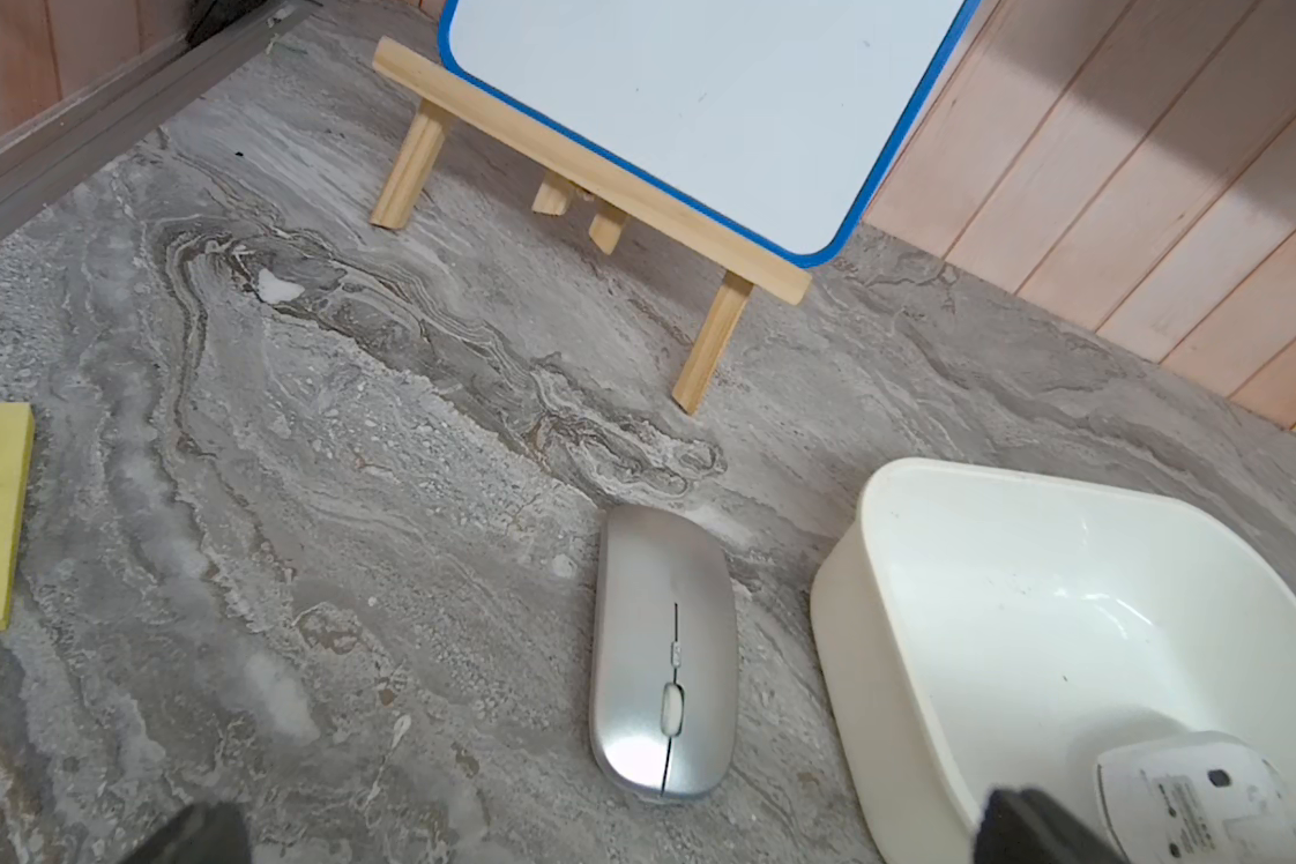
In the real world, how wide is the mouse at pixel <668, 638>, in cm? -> roughly 5.4 cm
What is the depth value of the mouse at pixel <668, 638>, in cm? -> roughly 28.1 cm
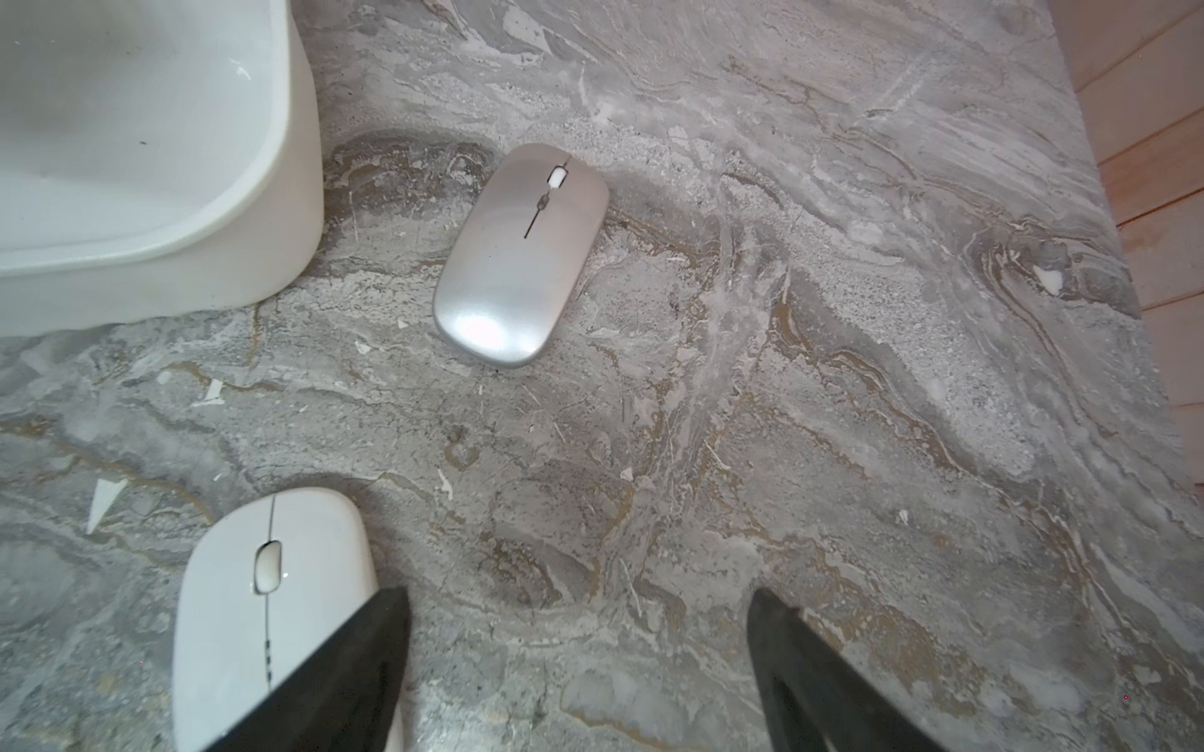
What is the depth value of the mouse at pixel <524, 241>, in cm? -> roughly 18.9 cm
